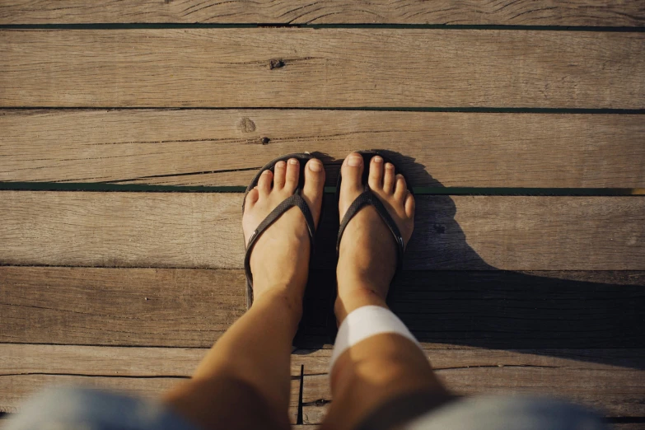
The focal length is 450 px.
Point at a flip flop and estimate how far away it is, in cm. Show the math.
Location: (379, 208)
Endpoints: (333, 340), (377, 151)
Size in the image = sqrt((377 - 333)^2 + (340 - 151)^2) = 194 px
True size: about 25.7 cm
Distance from the camera = focal length * true size / size in the image = 450 * 25.7 / 194 = 59.6 cm
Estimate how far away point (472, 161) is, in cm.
59.1
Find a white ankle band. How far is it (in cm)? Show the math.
Location: (366, 329)
Endpoints: (336, 338), (398, 318)
Size in the image = sqrt((398 - 336)^2 + (338 - 318)^2) = 65 px
True size: about 6.8 cm
Distance from the camera = focal length * true size / size in the image = 450 * 6.8 / 65 = 47.1 cm
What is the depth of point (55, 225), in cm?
59.6
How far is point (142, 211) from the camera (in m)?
0.597
